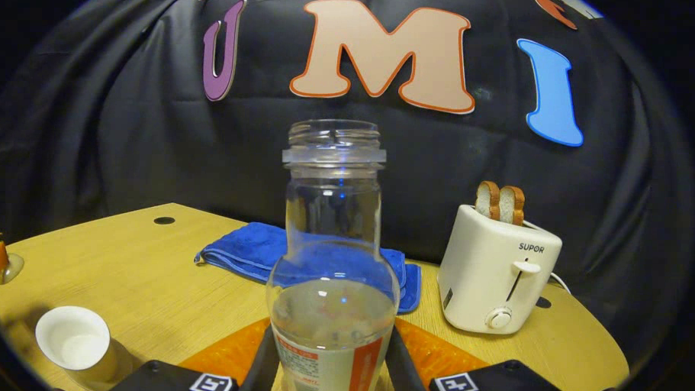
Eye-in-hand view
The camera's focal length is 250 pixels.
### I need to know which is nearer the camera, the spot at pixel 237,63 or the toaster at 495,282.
Looking at the spot at pixel 237,63 and the toaster at 495,282, the camera sits closer to the toaster at 495,282.

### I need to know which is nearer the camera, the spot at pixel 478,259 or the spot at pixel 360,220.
Looking at the spot at pixel 478,259 and the spot at pixel 360,220, the camera sits closer to the spot at pixel 360,220.

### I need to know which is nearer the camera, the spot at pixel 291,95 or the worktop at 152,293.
Looking at the spot at pixel 291,95 and the worktop at 152,293, the camera sits closer to the worktop at 152,293.

